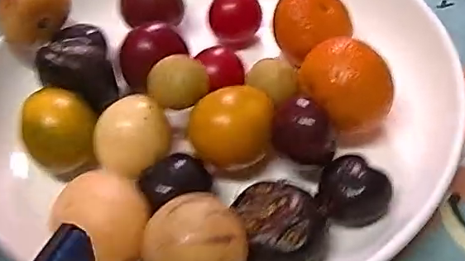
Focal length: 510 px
> After rotating the image 180 degrees, would the pale striped round fruit at (194,247) be shown higher than the small tan-green fruit at (176,82)?
[A] no
[B] yes
B
> If you index the photo as a matrix with rows counted from the top, does the small tan-green fruit at (176,82) sit in a later row than the pale striped round fruit at (194,247)?
[A] no
[B] yes
A
